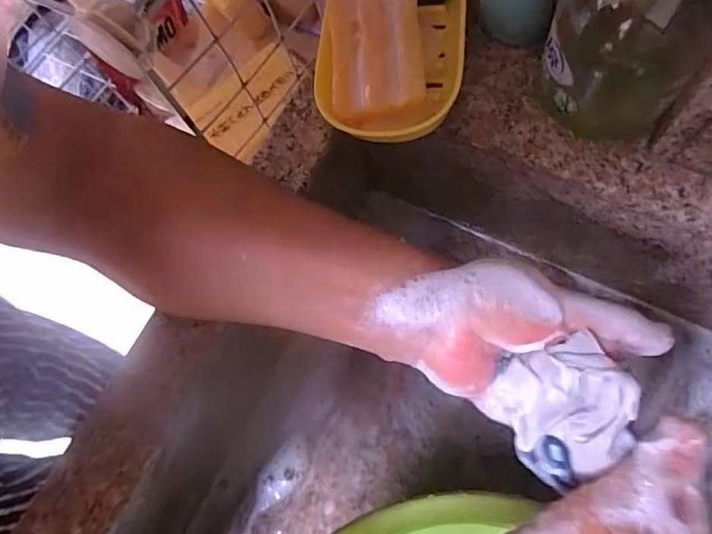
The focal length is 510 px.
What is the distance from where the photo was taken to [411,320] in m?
0.262

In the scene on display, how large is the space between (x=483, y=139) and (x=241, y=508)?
38.9 cm

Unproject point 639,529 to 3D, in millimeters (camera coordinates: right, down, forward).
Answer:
(127, 117, 228)

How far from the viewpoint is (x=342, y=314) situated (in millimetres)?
274

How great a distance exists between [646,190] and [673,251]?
0.092 metres

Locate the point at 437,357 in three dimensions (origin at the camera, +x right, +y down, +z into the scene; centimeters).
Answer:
(4.4, 4.6, 26.8)

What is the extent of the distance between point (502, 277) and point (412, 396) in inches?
10.71

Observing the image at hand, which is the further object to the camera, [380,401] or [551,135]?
[380,401]

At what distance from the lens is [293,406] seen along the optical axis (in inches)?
20.06

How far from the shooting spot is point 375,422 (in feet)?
1.640

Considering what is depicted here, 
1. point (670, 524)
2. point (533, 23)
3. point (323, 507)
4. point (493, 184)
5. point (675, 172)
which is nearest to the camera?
point (670, 524)

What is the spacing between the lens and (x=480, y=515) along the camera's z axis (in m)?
0.348

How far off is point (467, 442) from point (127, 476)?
28.9 cm

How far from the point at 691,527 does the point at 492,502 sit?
14.0 centimetres

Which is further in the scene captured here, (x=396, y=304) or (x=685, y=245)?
(x=685, y=245)

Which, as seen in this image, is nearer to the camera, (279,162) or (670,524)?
(670,524)

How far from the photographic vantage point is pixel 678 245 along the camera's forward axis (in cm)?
35.3

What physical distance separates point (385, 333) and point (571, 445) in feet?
0.362

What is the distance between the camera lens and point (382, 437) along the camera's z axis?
49.7cm

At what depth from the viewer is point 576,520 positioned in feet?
0.771

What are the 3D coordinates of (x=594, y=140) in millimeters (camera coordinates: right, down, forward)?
(156, -83, 311)

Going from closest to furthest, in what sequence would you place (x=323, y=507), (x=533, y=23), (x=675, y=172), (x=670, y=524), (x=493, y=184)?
(x=670, y=524) → (x=675, y=172) → (x=533, y=23) → (x=493, y=184) → (x=323, y=507)

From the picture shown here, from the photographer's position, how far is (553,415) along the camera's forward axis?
0.258 meters
